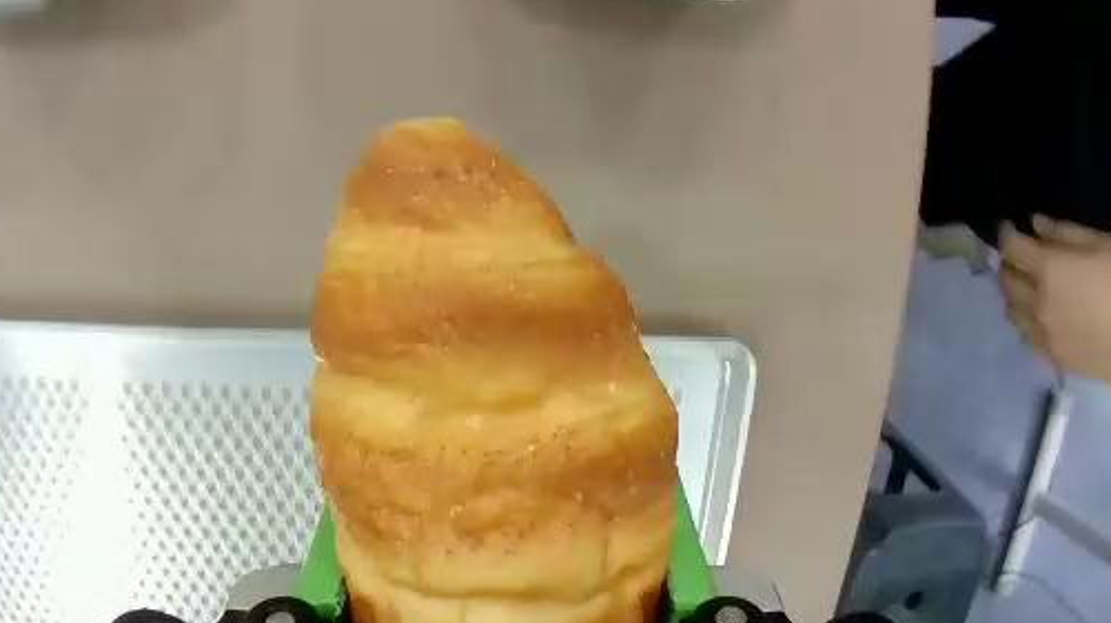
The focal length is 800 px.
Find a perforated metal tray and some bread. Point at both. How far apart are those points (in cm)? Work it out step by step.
Perforated metal tray: pixel (60, 477), depth ≈ 30.0 cm
Bread: pixel (493, 422), depth ≈ 9.8 cm
Difference across the image ≈ 19.7 cm
Depth difference = 30.0 − 9.8 = 20.2 cm
Straight-line distance = √(difference across the image² + depth difference²) = √(19.7² + 20.2²) = 28.2 cm
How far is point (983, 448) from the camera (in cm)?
148.9
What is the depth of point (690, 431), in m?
0.341
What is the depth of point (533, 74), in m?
0.300
